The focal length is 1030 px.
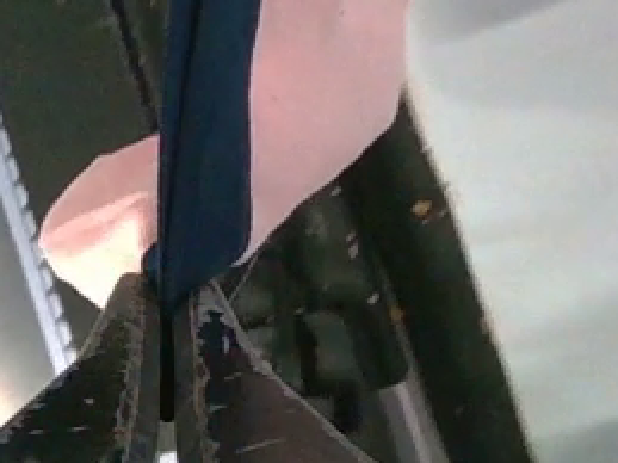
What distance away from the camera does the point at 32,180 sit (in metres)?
0.391

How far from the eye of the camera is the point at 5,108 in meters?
0.390

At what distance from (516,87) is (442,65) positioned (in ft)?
0.084

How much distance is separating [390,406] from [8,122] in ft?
0.591

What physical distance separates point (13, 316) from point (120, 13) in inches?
5.05

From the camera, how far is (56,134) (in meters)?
0.387

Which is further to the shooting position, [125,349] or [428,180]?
[428,180]

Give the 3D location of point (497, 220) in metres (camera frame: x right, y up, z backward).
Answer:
(0.063, 0.004, -0.365)

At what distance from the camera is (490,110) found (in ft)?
1.182

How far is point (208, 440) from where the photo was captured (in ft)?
0.287

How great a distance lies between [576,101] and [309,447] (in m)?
0.288

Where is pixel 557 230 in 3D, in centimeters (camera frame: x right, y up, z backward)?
(8.2, 0.1, -36.1)

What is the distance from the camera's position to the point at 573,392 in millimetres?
367

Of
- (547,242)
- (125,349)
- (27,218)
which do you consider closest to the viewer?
(125,349)

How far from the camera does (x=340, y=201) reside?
1.221ft

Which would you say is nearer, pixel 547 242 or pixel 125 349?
pixel 125 349

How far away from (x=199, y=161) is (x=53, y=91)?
270 mm

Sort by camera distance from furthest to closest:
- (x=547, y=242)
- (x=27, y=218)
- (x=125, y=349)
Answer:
(x=27, y=218) > (x=547, y=242) > (x=125, y=349)

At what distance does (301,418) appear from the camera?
94 millimetres

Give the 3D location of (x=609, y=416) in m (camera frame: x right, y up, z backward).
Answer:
(0.100, -0.062, -0.366)

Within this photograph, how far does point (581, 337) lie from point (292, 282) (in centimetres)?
10.0

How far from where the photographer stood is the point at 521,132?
35.9 cm
